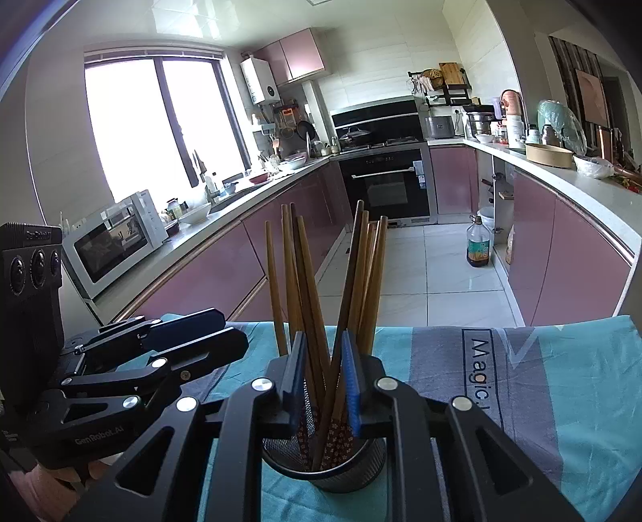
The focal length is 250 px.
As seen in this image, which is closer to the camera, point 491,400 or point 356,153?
point 491,400

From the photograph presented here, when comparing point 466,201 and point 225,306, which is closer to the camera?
point 225,306

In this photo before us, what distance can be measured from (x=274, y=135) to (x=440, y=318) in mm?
2158

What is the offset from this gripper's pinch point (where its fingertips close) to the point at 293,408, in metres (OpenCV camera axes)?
(-0.010, 0.001, -0.066)

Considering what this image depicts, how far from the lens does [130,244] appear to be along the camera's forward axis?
0.699 m

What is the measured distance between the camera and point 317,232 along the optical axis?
6.101 feet

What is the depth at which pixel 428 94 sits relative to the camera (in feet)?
5.881

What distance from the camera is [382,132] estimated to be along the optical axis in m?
2.073

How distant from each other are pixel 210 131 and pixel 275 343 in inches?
80.91

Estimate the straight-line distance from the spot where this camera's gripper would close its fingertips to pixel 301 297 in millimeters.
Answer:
50

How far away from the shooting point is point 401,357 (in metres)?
0.265

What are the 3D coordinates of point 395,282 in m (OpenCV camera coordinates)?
(0.476, 0.031, 1.581)

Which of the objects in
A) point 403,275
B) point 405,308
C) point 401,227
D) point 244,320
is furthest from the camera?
point 401,227

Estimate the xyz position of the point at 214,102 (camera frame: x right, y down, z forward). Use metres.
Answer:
(-0.971, -1.574, 1.642)

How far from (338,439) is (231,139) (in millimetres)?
2408

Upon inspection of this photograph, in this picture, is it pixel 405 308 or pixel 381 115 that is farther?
pixel 381 115

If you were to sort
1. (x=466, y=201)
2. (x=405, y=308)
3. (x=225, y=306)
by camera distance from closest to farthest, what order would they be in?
(x=225, y=306) → (x=405, y=308) → (x=466, y=201)

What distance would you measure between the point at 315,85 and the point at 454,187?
5.935ft

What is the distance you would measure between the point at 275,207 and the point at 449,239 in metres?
1.403

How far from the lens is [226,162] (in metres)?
1.885

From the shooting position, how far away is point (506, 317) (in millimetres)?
1030

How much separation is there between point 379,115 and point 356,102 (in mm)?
330

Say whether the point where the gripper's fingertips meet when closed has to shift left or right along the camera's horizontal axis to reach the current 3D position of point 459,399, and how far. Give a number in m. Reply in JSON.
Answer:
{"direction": "right", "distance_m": 0.042}

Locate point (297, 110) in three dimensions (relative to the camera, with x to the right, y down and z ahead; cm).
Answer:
(-27.7, -187.0, 228.2)

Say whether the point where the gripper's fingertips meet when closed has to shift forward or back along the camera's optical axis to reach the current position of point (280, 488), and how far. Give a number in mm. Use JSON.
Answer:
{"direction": "forward", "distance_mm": 41}

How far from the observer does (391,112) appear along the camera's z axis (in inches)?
77.93

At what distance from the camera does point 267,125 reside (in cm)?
199.2
